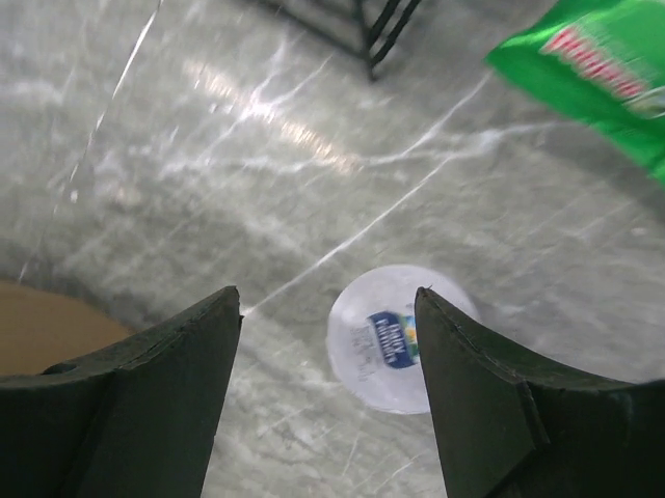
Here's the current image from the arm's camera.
Figure out the depth difference between the surface at (550, 325) and the closer surface at (203, 454)
Give it in cm. Answer in a sentence.
Answer:
My estimate is 13.6 cm.
For this image, determine the depth of the surface at (275, 391). Give it in cm. Tell me briefly.
Answer:
Depth: 27.6 cm.
How long would a straight line from the surface at (596, 204) to the blue label seen at (390, 337) be? Give it in cm. Answer in a sentence.
Answer:
I get 15.0 cm.
Find the distance between the green crisp bag seen at (603, 62) and the camera. Give it in cm. Tell me briefly.
Answer:
15.9 cm, roughly.
Guess how far the blue label seen at (390, 337) is from the lens. Give it in cm. Answer in a sentence.
Answer:
I'd say 19.7 cm.
Looking at this photo, is the surface at (552, 276) farther from the camera than the surface at (642, 472)?
Answer:
Yes
